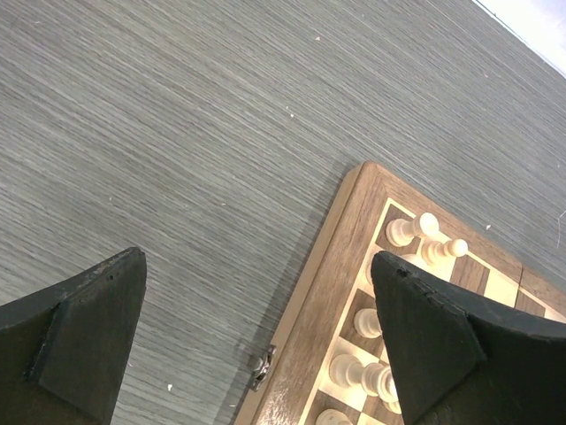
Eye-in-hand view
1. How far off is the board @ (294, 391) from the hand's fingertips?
0.092 meters in a straight line.
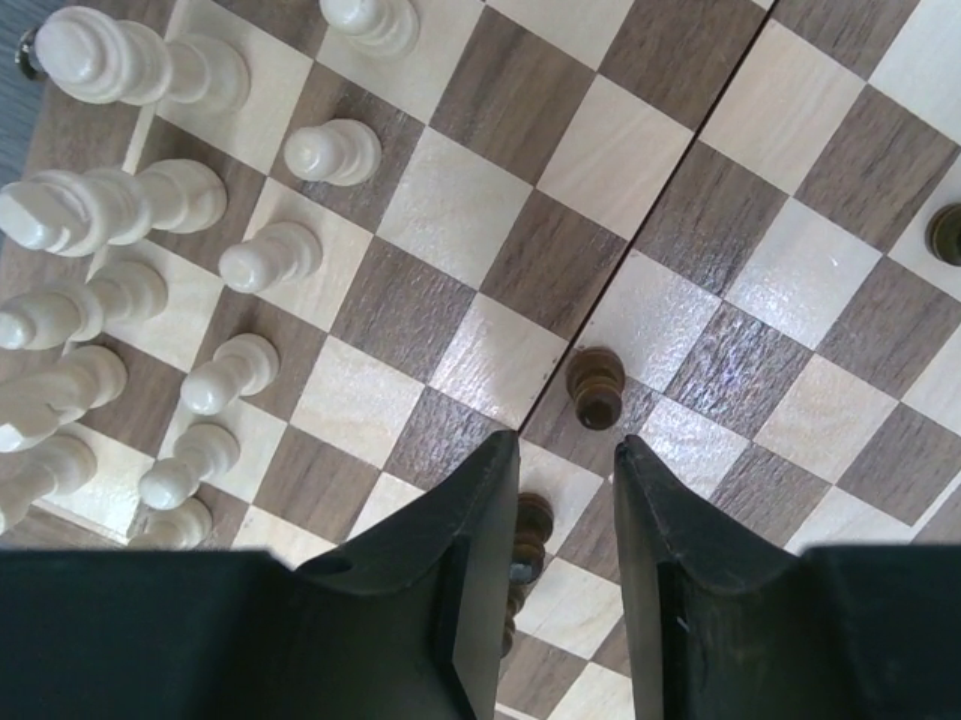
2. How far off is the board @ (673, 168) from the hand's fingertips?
0.073 meters in a straight line.
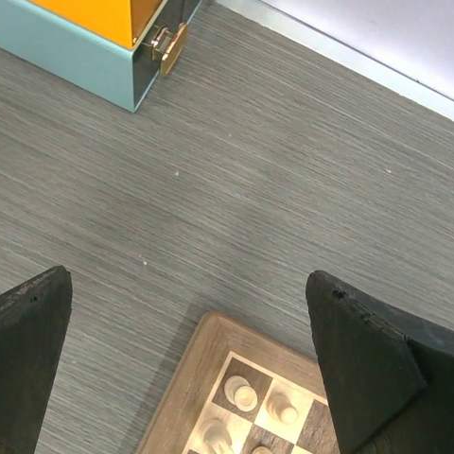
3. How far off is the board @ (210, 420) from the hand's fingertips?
0.144 meters in a straight line.
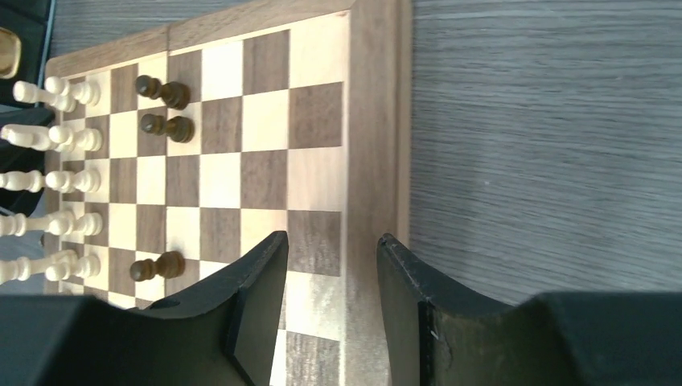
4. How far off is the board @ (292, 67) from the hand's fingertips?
0.085 meters in a straight line.
